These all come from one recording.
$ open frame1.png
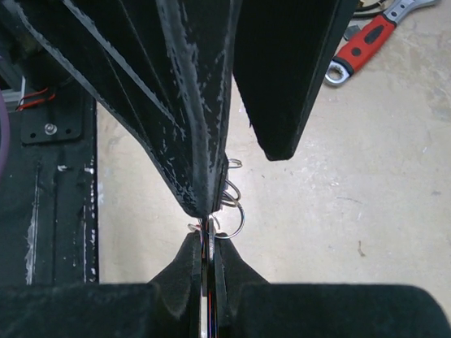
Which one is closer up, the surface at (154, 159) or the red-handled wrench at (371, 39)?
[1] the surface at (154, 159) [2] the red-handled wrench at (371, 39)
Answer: [1]
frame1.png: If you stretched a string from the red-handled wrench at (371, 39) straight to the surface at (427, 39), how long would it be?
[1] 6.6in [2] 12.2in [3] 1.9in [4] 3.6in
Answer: [4]
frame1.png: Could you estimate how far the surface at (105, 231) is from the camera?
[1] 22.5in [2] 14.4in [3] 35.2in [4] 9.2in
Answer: [2]
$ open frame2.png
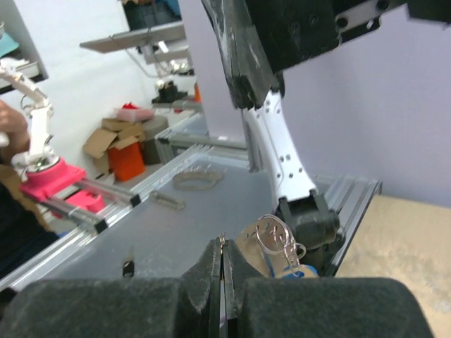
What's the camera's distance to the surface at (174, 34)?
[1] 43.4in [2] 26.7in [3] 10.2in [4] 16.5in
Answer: [1]
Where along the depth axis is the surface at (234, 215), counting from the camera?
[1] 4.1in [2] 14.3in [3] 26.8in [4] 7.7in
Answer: [3]
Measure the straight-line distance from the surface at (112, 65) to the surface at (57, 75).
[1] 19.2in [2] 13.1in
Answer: [1]
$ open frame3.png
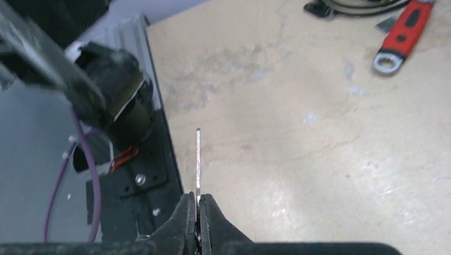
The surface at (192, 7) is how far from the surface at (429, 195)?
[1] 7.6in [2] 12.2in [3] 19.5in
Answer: [3]
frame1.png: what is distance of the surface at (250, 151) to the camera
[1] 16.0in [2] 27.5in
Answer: [1]
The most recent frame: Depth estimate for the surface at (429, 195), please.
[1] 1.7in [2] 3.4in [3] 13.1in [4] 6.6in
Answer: [3]
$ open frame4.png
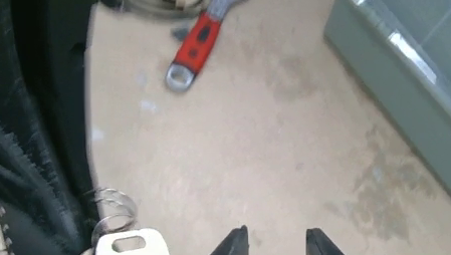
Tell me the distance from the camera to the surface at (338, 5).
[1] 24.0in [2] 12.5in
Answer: [1]
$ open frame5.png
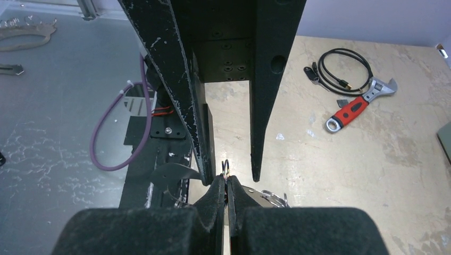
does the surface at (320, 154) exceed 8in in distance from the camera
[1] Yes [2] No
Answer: [1]
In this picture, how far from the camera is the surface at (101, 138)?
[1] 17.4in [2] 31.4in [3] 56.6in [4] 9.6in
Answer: [1]
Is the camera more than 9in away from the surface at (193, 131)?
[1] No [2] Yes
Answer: [1]
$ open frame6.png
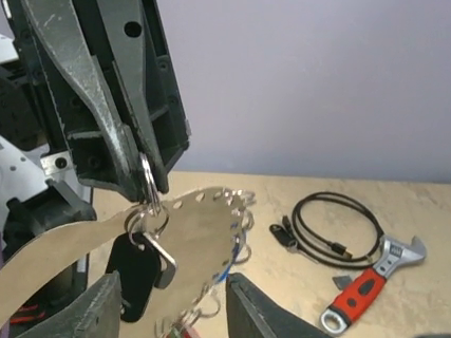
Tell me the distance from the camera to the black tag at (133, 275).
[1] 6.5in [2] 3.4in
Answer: [1]
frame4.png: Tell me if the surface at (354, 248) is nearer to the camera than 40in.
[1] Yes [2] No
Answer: [1]
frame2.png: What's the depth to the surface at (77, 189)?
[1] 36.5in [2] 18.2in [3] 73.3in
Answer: [1]
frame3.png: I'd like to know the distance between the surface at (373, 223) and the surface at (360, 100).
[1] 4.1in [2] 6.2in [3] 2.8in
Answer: [2]
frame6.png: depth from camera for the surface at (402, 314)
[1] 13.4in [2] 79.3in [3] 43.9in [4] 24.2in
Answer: [4]
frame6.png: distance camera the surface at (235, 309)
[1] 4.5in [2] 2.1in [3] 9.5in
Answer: [1]
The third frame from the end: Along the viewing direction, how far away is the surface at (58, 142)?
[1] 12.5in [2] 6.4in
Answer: [2]
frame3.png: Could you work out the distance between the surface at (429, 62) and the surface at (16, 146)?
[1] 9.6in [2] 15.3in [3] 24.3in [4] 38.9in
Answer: [3]
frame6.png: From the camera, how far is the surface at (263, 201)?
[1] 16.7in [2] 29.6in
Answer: [2]
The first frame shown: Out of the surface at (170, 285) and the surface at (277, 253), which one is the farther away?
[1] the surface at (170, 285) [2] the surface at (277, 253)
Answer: [2]
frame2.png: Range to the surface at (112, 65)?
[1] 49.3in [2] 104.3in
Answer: [2]
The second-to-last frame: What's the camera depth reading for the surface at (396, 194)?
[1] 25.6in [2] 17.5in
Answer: [2]
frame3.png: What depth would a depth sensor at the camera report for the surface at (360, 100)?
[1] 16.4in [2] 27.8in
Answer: [1]
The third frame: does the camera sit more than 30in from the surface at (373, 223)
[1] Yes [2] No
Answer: [2]
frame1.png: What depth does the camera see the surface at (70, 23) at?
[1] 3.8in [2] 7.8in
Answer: [1]
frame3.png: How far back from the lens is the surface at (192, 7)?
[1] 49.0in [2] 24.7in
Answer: [2]
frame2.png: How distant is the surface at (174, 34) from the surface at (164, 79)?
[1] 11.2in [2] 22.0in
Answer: [2]
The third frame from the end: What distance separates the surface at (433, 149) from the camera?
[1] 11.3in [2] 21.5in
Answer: [2]
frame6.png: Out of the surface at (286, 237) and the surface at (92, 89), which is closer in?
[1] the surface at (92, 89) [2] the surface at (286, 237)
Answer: [1]
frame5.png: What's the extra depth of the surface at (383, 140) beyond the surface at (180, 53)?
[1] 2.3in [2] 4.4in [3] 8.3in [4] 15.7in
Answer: [4]
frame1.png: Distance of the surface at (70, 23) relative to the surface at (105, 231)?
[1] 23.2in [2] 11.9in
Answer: [2]
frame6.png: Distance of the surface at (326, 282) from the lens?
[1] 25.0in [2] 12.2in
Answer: [1]
